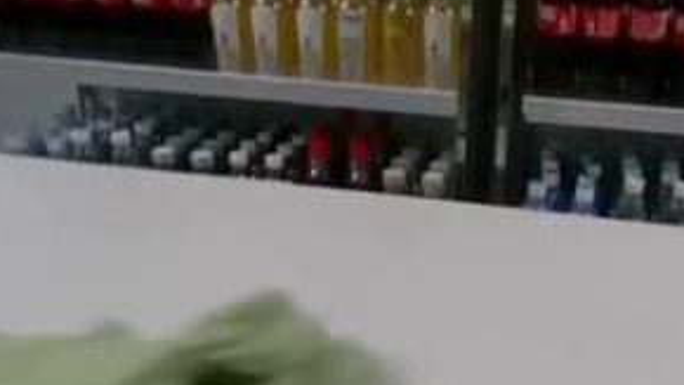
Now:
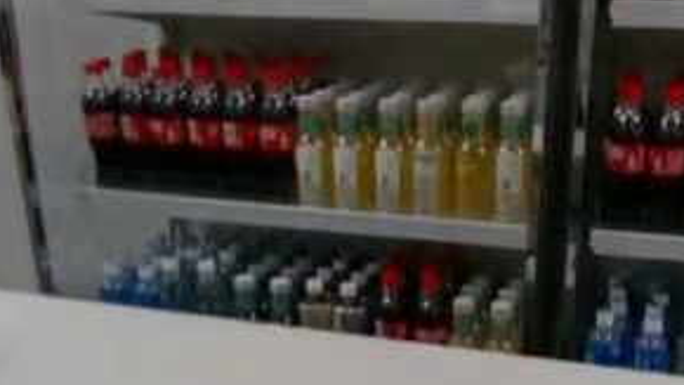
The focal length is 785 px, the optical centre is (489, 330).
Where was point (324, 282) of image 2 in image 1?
[248, 154]
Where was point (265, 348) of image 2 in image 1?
[183, 199]
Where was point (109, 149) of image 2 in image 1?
[2, 6]
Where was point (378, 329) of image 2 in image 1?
hidden
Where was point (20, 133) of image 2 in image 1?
out of view
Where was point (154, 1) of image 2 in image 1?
out of view
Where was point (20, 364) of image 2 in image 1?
out of view
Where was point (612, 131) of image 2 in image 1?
out of view
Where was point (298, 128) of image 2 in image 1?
out of view
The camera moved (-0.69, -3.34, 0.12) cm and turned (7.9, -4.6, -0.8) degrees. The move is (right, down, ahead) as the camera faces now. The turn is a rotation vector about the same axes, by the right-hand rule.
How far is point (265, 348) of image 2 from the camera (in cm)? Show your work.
Match in image 1: (183, 199)
Lens distortion: small
Corrected for the turn = (183, 199) rotated by (-7.9, 4.6, 0.8) degrees = (258, 307)
Disparity in y = 307 - 348 = -41 px
Pixels from centre = 307 - 330 = -23 px
Depth = (focal length × move down - pixels from centre × move ahead) / disparity = (785 × (-3.34) - (-23) × 0.12) / (-41) = (-2621.9 - (-2.76)) / (-41) = -2619.14 / (-41) = 63.9 cm
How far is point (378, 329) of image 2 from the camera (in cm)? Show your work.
Match in image 1: hidden, so can't triangulate
Depth by eye ≈ 144.3 cm
